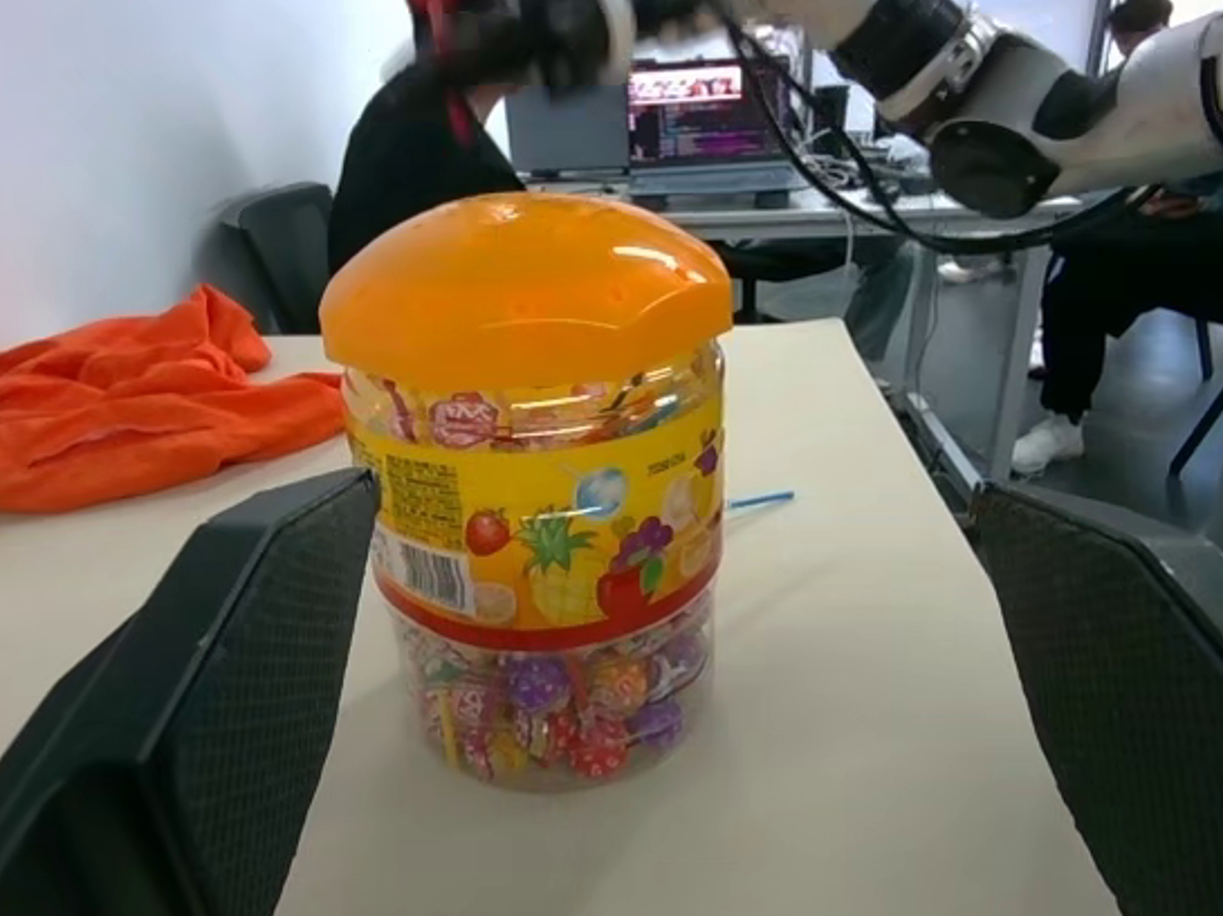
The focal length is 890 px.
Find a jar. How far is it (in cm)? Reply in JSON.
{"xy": [532, 513], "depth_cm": 26.4}
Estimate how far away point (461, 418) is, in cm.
25.6
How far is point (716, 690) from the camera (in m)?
0.354
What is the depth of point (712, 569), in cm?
30.6
